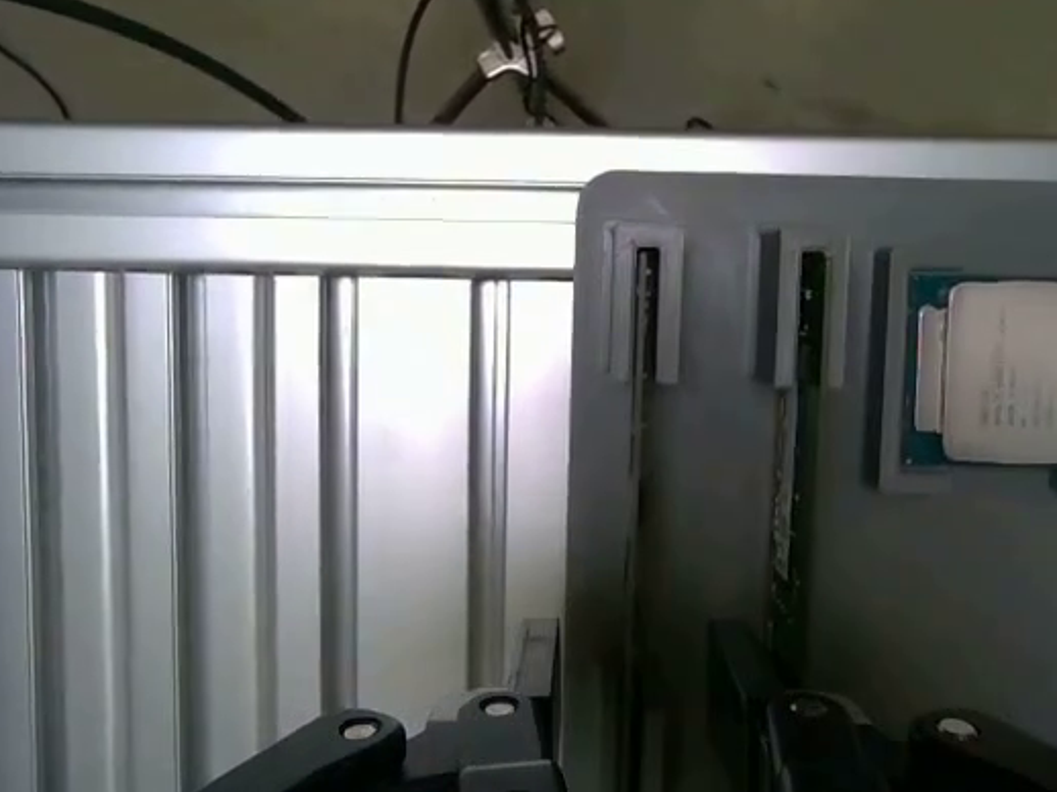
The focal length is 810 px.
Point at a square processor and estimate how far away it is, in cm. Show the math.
Pixel: (1019, 364)
Edge pixels: (1019, 464), (1026, 280)
Span in pixels = sqrt((1026 - 1019)^2 + (464 - 280)^2) = 184 px
True span ≈ 4.2 cm
Distance = focal length * true span / span in pixels = 810 * 4.2 / 184 = 18.5 cm
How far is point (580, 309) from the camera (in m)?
0.200
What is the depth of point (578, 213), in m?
0.199
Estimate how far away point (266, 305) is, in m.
0.209
